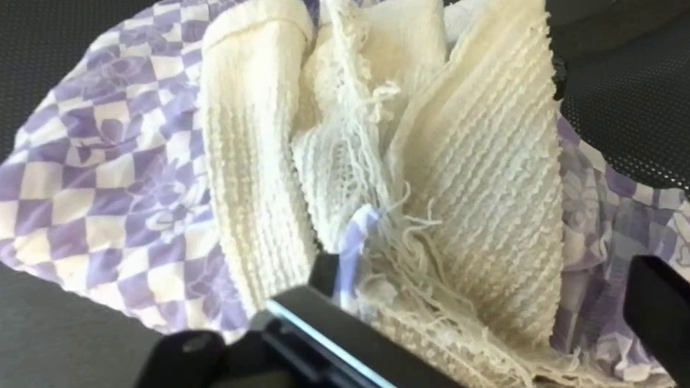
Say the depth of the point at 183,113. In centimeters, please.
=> 23.0 centimeters.
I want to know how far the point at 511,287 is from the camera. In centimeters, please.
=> 16.1 centimeters.
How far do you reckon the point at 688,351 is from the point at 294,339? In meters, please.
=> 0.095 meters.
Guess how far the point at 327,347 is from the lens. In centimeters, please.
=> 10.0 centimeters.
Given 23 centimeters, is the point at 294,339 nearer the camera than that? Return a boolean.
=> True
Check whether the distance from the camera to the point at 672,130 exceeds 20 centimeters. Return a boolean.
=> True
